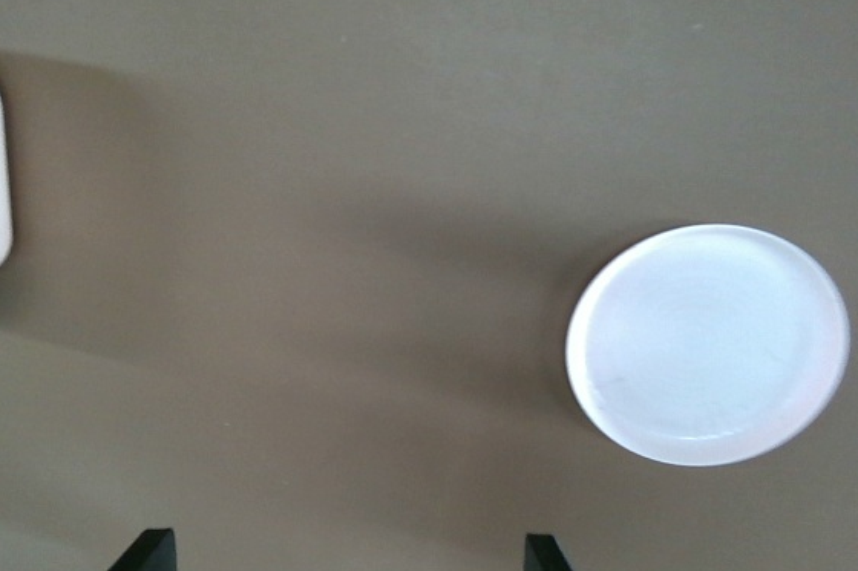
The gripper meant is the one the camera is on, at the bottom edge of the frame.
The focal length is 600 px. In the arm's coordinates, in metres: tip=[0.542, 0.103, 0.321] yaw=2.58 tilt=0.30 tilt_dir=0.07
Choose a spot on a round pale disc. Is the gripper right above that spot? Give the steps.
Round pale disc: at (707, 345)
Where the gripper would land: (476, 289)
Gap right in the image: about 0.172 m
Gap up in the image: about -0.033 m
Image right, in the arm's axes = (cos(yaw), sin(yaw)) = (cos(2.58), sin(2.58)) = (-0.846, 0.533)
Image up, in the arm's axes = (-sin(yaw), cos(yaw)) = (-0.533, -0.846)
Move = gap right * image right + gap up * image up = 0.172 * (-0.846, 0.533) + (-0.033) * (-0.533, -0.846) = (-0.128, 0.120) m
Target = tip + move = (0.542, 0.103) + (-0.128, 0.120) = (0.414, 0.223) m
Length of the move = sqrt((-0.128)^2 + 0.120^2) = 0.175 m
Lined up (within 0.02 m)? 0.175 >= 0.02, so no
